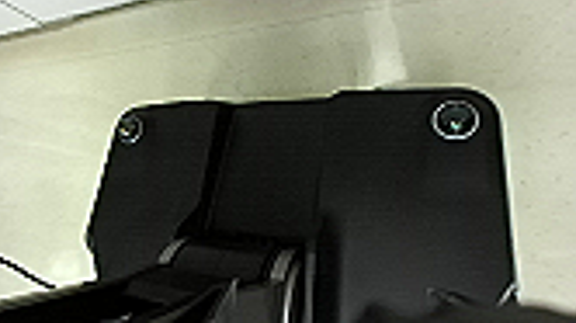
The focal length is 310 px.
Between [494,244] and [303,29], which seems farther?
[303,29]

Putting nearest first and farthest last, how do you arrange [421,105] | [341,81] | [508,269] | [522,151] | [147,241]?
[508,269]
[421,105]
[147,241]
[522,151]
[341,81]

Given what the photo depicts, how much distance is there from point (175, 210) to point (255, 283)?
237mm

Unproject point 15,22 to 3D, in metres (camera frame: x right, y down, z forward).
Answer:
(-0.913, -0.467, 1.044)

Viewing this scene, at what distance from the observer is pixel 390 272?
38.5 cm

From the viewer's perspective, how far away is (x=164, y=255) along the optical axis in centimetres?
39.6

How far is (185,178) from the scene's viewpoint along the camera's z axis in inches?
20.29

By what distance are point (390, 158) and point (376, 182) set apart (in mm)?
38

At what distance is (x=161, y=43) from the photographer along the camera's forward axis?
96.2 centimetres

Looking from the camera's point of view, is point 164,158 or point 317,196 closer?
point 317,196

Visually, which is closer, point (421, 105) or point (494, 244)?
point (494, 244)

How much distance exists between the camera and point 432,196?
397mm

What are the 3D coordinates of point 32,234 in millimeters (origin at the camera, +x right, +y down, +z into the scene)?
(-814, 233, 998)

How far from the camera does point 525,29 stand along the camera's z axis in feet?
2.175

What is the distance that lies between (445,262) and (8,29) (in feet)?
4.877

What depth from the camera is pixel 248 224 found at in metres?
0.483

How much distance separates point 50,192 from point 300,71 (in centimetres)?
88.4

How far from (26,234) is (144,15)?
804mm

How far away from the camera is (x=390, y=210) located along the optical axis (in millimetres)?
405

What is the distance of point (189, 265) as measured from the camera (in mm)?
372

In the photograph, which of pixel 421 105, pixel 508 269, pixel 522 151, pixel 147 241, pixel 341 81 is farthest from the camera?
pixel 341 81

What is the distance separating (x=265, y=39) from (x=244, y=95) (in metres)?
0.164

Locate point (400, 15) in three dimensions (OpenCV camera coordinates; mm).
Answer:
(271, -352, 751)
